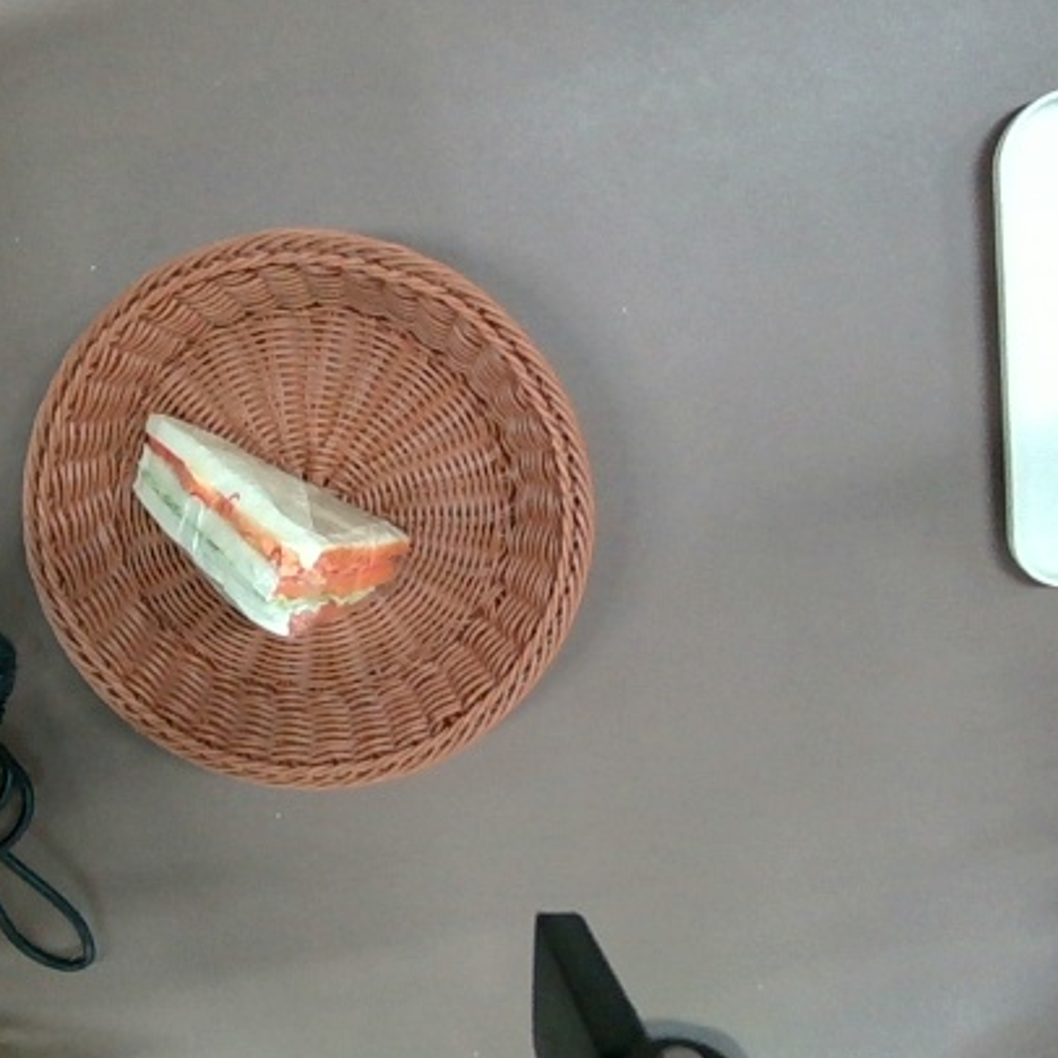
The camera depth at the basket is 53.4 centimeters.
The real width of the basket is roughly 30.0 centimeters.
